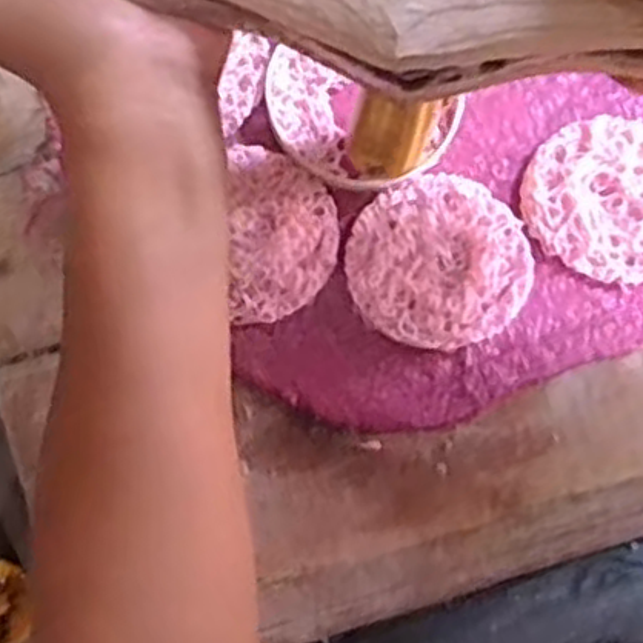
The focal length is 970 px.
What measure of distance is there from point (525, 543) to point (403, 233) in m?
0.145

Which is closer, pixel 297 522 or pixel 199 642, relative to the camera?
pixel 199 642

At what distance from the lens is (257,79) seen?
445 mm

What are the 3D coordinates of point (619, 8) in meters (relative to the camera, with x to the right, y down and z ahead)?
(0.093, -0.098, 0.314)

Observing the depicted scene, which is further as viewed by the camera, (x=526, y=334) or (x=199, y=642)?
(x=526, y=334)

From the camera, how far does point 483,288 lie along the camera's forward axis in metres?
0.431

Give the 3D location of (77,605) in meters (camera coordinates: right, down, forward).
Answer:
(-0.082, 0.096, 0.322)

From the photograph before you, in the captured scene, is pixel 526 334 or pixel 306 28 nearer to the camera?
pixel 306 28

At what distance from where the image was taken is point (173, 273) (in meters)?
0.338

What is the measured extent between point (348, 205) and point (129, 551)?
18.7 centimetres

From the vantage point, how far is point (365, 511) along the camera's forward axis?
0.415 m

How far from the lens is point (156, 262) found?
33.4cm

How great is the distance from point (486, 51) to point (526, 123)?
147 mm

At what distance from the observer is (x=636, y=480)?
431 millimetres

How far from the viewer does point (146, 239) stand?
33.2cm

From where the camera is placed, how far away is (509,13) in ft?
1.035

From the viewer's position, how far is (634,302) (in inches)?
17.42

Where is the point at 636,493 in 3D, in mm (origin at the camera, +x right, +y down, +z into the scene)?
(136, 75, 432)

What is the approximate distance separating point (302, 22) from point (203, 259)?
0.087m

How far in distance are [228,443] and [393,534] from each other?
97 mm

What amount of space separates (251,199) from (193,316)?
0.103m
